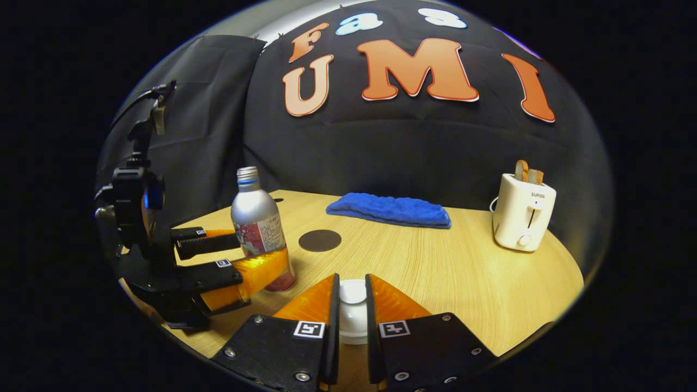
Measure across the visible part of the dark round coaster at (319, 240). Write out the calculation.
True size: about 9.9 cm
Edges: (298, 240), (341, 240)
Size in pixels = 341 - 298 = 43 px
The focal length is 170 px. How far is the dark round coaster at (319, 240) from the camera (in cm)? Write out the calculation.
Distance from the camera = focal length * true size / size in pixels = 170 * 9.9 / 43 = 39.1 cm
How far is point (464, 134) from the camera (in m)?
0.39
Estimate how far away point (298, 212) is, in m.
0.56
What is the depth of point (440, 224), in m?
0.41
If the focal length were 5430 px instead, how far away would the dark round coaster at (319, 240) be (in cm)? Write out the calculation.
Distance from the camera = focal length * true size / size in pixels = 5430 * 9.9 / 43 = 1250.2 cm
